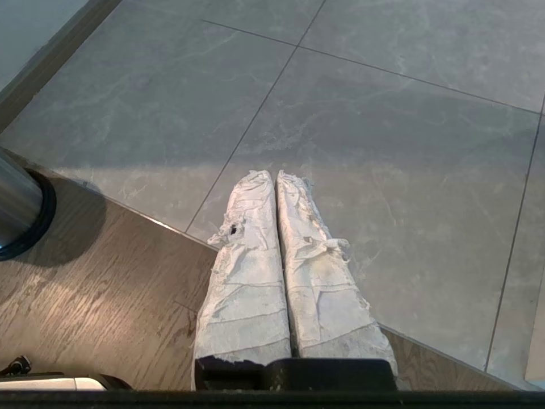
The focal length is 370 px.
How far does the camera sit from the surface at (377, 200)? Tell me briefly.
I'd estimate 79.7 cm.
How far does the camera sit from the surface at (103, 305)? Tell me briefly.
I'd estimate 70.2 cm.
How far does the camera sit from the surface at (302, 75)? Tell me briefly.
I'd estimate 96.1 cm.
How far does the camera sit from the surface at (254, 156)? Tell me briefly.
I'd estimate 85.2 cm.
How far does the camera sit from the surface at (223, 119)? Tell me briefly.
I'd estimate 90.2 cm.
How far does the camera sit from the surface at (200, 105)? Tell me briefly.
I'd estimate 92.2 cm.
